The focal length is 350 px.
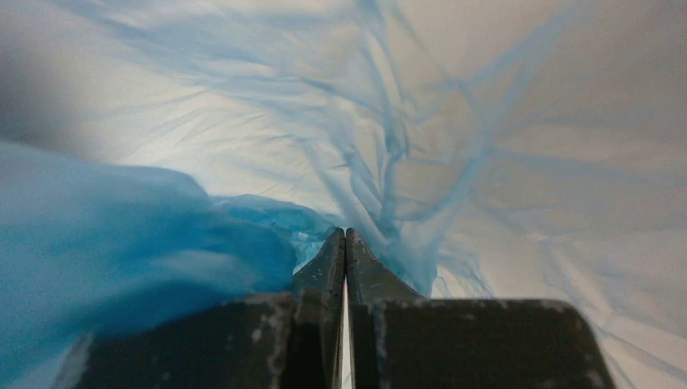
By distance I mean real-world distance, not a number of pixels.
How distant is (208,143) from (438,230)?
14.4 cm

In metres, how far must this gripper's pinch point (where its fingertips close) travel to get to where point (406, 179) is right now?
0.049

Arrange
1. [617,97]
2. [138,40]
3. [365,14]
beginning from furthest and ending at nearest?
[138,40] > [365,14] > [617,97]

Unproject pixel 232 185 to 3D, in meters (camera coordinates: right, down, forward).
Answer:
(-0.069, -0.005, 0.211)

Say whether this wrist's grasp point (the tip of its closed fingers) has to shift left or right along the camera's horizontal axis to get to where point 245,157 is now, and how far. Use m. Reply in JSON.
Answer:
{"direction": "left", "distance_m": 0.058}

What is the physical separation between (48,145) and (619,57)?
0.348m

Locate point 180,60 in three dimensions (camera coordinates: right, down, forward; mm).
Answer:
(-105, -85, 218)

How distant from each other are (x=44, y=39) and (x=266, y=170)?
20.5 cm

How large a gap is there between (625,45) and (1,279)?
36.9cm

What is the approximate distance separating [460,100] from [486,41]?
0.031m

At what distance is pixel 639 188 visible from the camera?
150 millimetres

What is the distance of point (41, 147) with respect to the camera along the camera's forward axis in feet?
0.811

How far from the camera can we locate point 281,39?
0.654ft

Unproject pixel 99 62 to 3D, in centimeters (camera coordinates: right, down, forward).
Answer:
(-16.9, -9.0, 23.6)

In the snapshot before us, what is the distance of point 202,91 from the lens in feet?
0.695

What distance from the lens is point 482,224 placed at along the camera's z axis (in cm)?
16.8

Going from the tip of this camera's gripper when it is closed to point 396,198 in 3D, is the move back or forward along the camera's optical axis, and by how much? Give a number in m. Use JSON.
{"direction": "forward", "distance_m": 0.029}

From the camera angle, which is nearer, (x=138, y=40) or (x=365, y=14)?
(x=365, y=14)

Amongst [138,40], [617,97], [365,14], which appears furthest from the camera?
[138,40]

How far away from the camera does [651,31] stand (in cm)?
15.2

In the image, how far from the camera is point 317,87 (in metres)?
0.191

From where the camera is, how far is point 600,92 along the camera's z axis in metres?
0.155

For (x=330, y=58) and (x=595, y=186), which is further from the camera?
(x=330, y=58)

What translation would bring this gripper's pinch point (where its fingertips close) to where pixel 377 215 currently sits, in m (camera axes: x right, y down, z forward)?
(0.018, -0.006, 0.031)

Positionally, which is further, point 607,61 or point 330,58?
point 330,58

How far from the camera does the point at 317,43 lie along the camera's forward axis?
19.3 cm

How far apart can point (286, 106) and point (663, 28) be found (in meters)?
0.179
